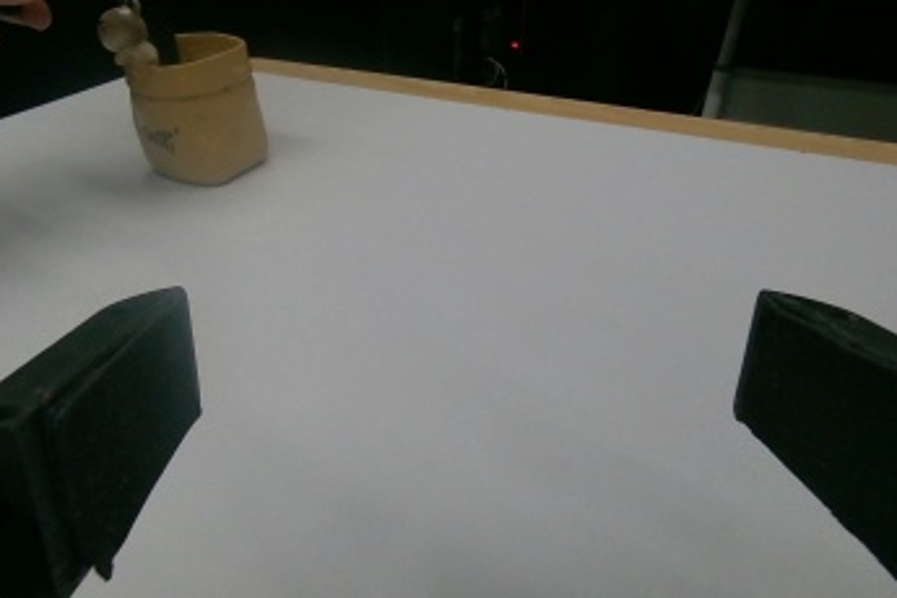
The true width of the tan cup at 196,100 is 7.5 centimeters.
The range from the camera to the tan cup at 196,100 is 32.8 centimeters.
